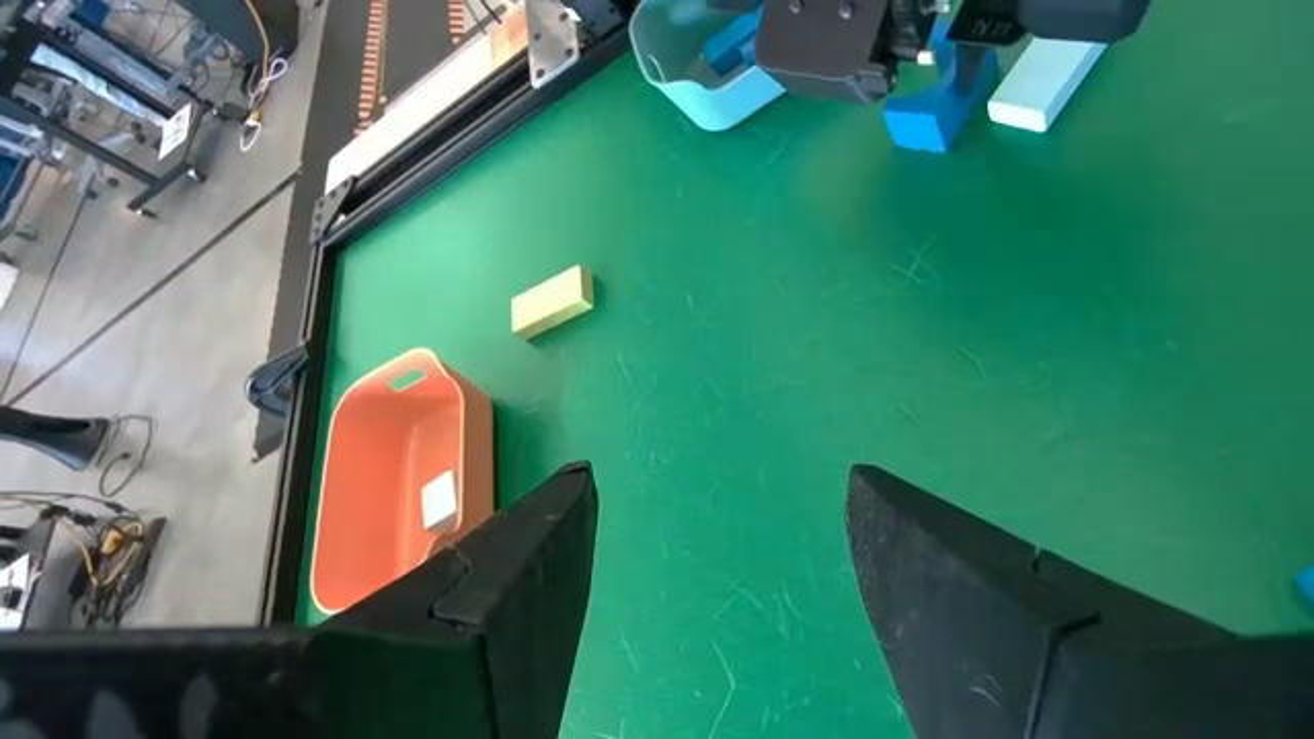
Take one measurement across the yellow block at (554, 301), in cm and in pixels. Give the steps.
Actual size ≈ 6.5 cm
Edge pixels: (511, 323), (592, 283)
Size in the image = √((592 - 511)² + (323 - 283)²) = 90 px
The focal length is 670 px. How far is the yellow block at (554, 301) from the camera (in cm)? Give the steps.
Depth = focal length × actual size / size in the image = 670 × 6.5 / 90 = 48.4 cm
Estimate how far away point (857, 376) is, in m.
0.323
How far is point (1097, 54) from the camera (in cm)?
31.5
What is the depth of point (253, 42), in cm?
378.8
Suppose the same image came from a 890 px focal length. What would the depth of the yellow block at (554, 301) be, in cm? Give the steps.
Depth = focal length × actual size / size in the image = 890 × 6.5 / 90 = 64.3 cm
